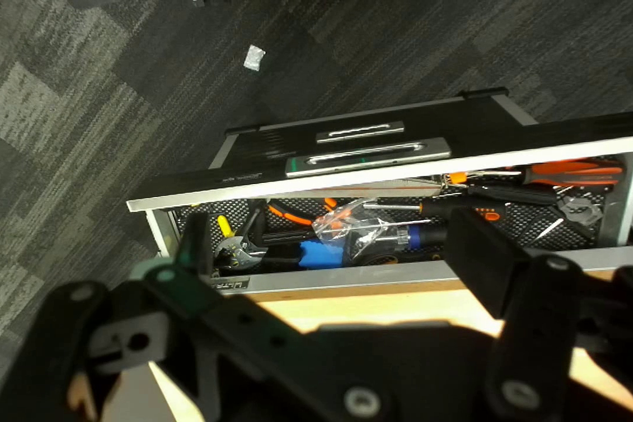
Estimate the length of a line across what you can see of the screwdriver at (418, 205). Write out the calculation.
Actual size ≈ 20.5 cm
Opposite edges: (364, 203), (505, 209)
Size in pixels = √((505 − 364)² + (209 − 203)²) = 141 px
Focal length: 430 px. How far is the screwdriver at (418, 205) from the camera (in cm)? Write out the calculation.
Distance from the camera = focal length × actual size / size in pixels = 430 × 20.5 / 141 = 62.5 cm
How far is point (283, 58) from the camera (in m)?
1.30
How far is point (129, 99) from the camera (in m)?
1.44
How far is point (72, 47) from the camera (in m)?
1.40
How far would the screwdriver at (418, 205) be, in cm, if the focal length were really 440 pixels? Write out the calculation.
Distance from the camera = focal length × actual size / size in pixels = 440 × 20.5 / 141 = 64.0 cm
